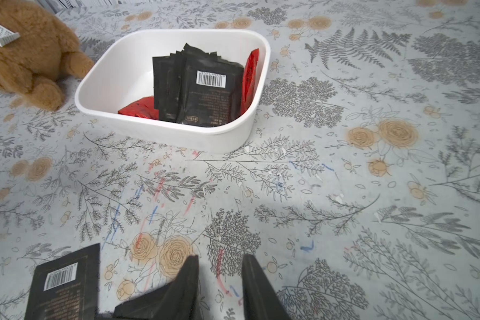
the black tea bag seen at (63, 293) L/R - Left
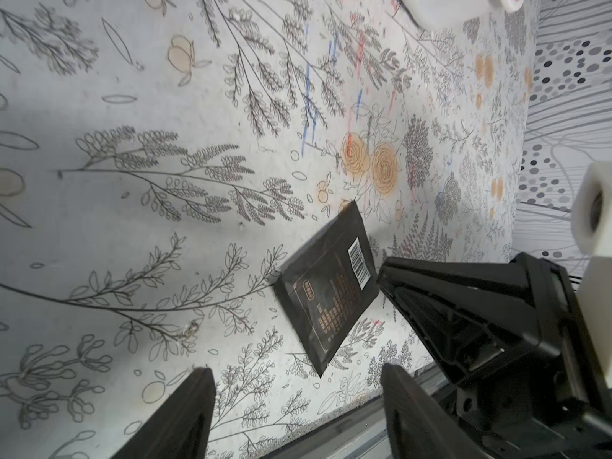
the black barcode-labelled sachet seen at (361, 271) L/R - Right
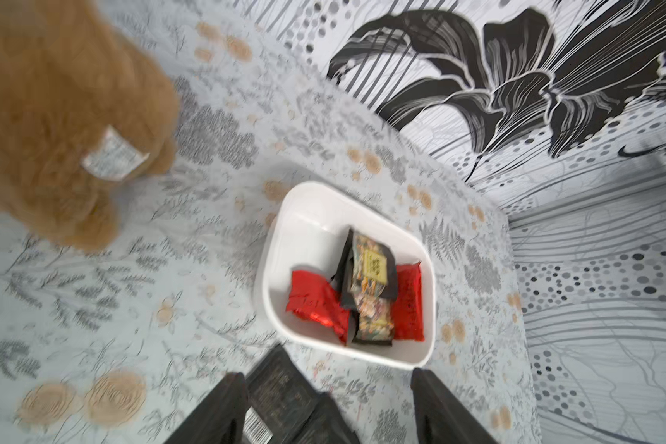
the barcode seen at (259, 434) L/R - Left
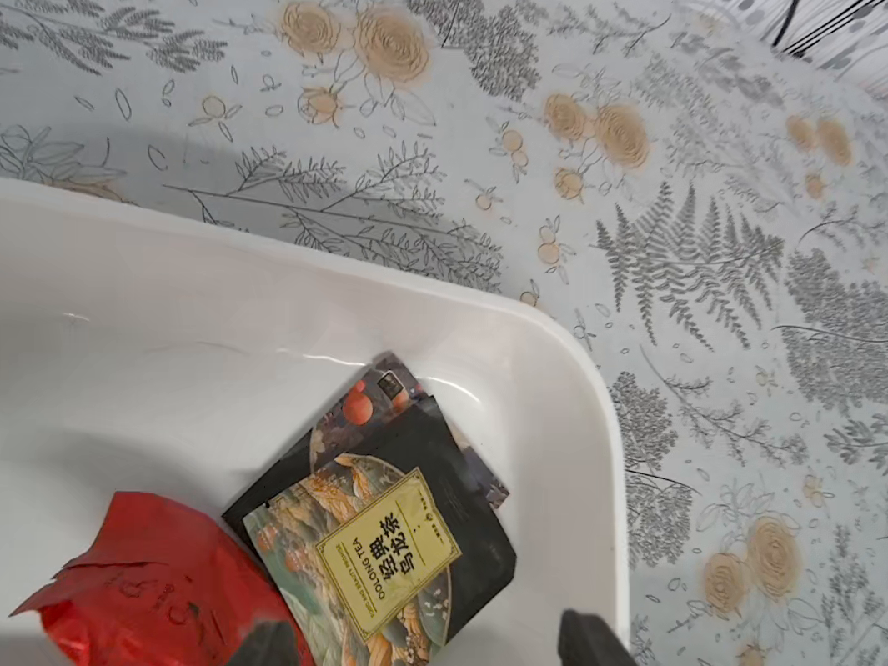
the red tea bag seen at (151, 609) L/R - Left
